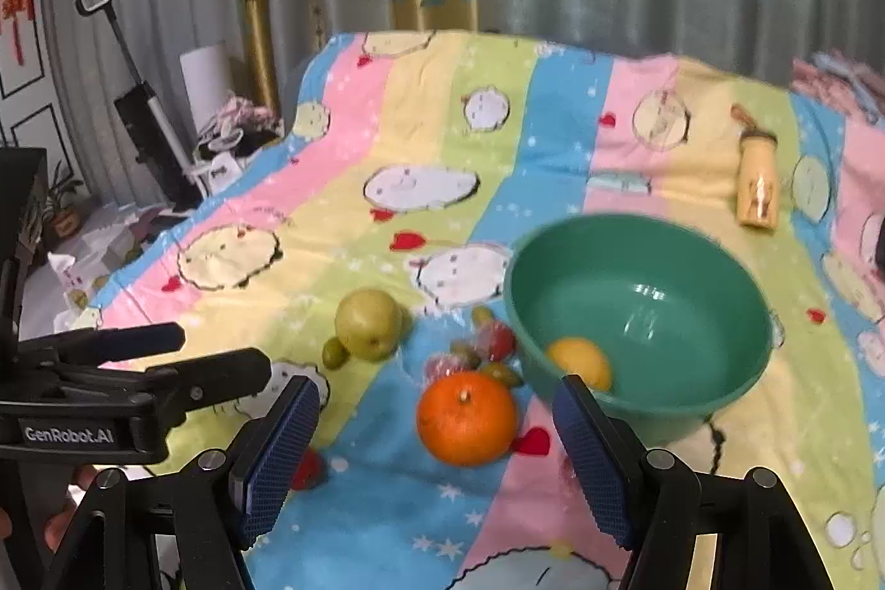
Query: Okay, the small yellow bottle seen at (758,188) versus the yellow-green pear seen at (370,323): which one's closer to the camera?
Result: the yellow-green pear
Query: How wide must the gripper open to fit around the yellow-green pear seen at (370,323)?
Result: 5.8 cm
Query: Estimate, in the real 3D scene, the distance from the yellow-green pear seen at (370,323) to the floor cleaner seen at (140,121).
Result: 135.3 cm
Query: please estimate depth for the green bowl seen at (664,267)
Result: 32.0 cm
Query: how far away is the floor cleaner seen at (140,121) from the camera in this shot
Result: 101.3 cm
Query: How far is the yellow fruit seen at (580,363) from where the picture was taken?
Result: 24.2 cm
